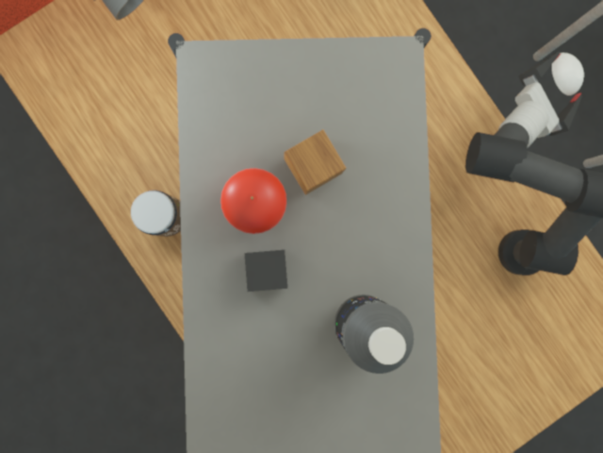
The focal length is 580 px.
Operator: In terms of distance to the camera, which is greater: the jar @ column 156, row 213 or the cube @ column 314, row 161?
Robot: The jar.
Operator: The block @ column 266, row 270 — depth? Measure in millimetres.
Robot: 619 millimetres.
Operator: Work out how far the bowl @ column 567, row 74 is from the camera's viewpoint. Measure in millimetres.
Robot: 1097 millimetres.
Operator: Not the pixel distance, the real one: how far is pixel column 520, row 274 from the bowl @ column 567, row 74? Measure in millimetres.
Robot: 392 millimetres.
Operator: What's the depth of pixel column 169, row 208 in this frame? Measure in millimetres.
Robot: 1023 millimetres.
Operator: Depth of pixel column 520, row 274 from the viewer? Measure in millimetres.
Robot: 1146 millimetres.
